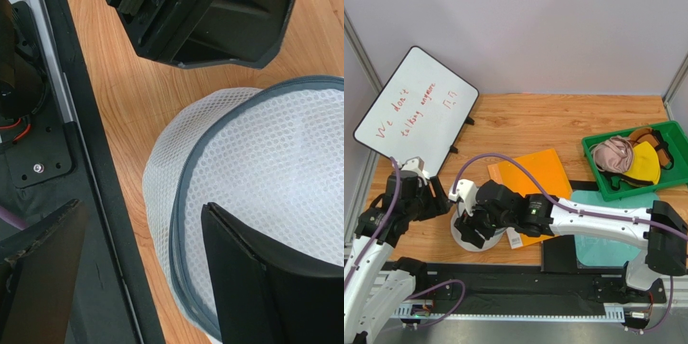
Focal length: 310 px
the bag located at <308, 179> offset from the fingertips along pointing direction = 3.3 centimetres
the bag located at <308, 179> side relative to gripper (left/right) = right
